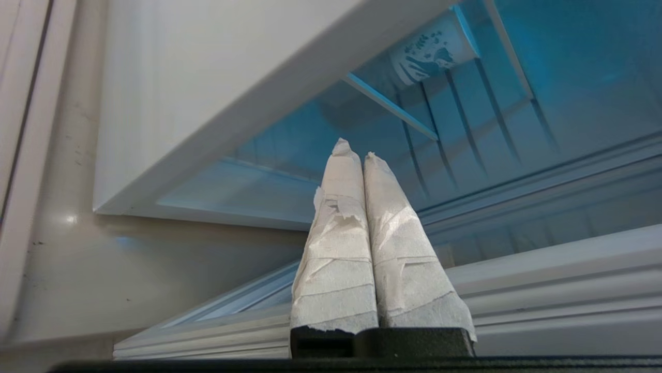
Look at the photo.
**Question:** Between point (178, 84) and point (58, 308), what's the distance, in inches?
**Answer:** 7.7 in

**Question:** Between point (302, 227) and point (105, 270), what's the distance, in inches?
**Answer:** 8.7 in

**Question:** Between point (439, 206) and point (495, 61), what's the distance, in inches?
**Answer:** 7.4 in

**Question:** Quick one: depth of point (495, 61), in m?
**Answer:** 0.393 m

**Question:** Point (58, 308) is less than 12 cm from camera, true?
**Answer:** No

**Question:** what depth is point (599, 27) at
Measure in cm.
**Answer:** 33.1 cm

